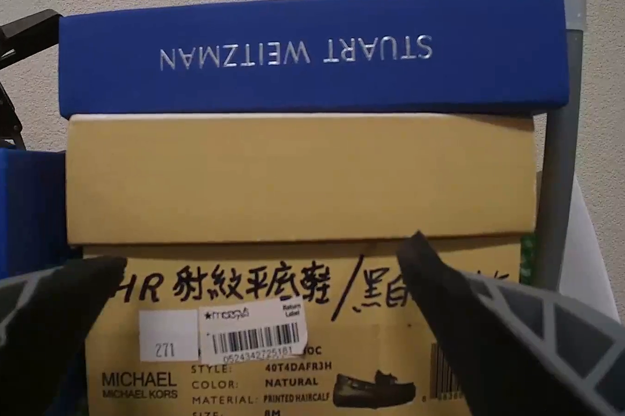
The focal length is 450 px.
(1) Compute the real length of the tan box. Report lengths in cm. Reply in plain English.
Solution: The longest visible dimension of the tan box is 16.8 centimeters.
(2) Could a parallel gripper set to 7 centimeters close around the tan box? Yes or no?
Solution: yes
